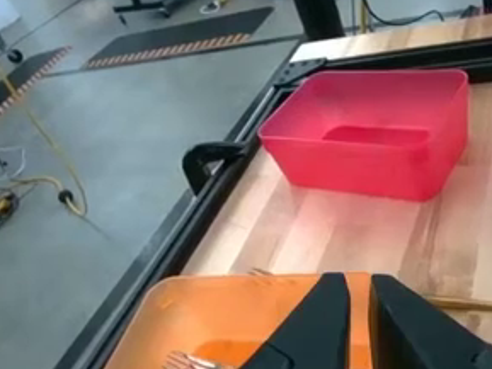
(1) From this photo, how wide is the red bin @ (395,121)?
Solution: 20.4 centimeters.
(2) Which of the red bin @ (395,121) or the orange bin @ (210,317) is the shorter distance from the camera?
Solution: The orange bin.
